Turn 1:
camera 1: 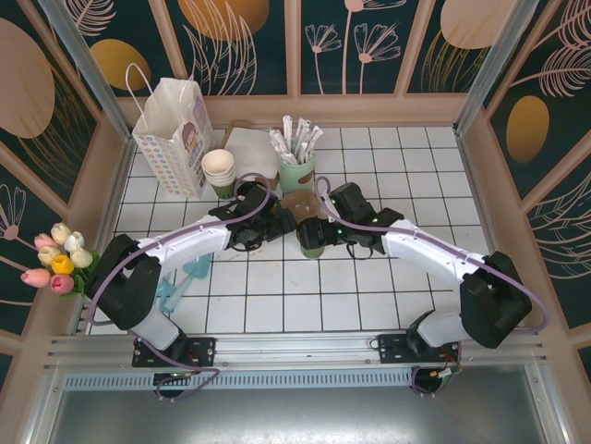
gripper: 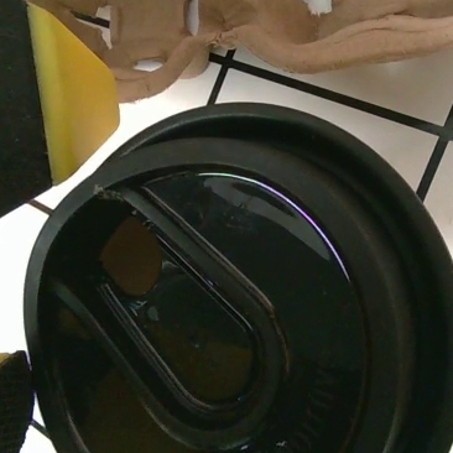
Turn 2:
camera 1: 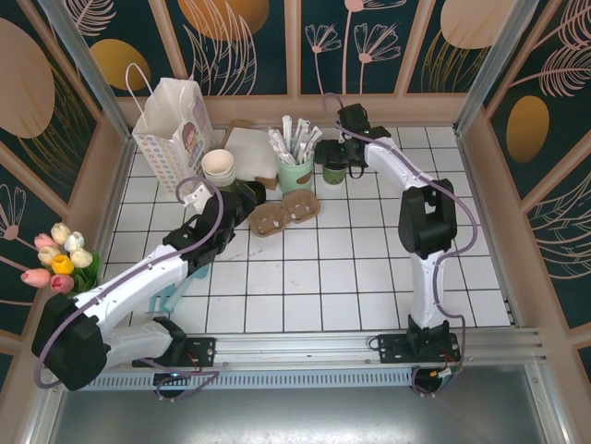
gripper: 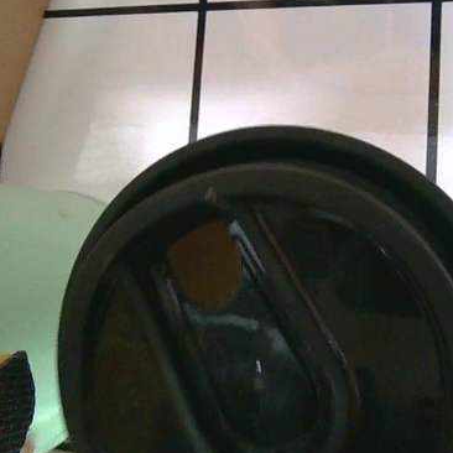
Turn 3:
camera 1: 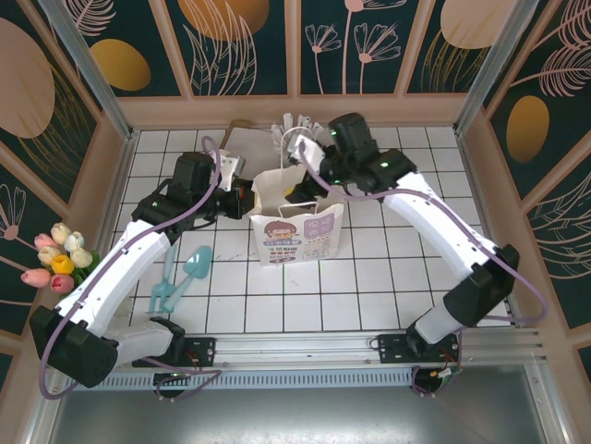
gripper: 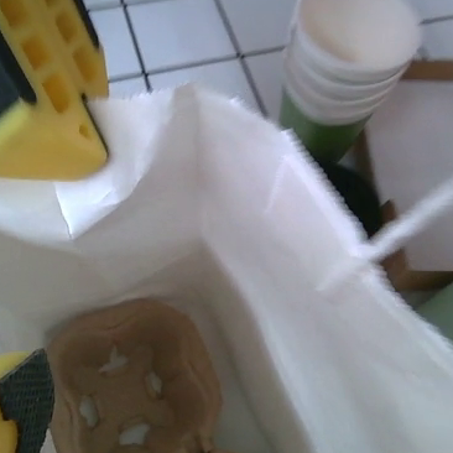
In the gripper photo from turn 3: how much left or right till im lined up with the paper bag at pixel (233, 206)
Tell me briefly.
Roughly 0.4 inches left for the paper bag at pixel (233, 206).
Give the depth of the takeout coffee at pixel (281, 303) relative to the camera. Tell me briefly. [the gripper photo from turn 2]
Approximately 3.1 inches.
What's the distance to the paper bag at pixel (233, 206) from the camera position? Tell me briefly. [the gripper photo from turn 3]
Roughly 7.5 inches.
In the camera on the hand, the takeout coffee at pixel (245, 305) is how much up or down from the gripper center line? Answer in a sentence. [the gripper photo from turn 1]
I'd say 0.8 inches up.
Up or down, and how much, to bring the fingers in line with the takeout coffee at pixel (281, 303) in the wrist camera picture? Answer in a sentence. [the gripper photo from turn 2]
It's 0.9 inches up.
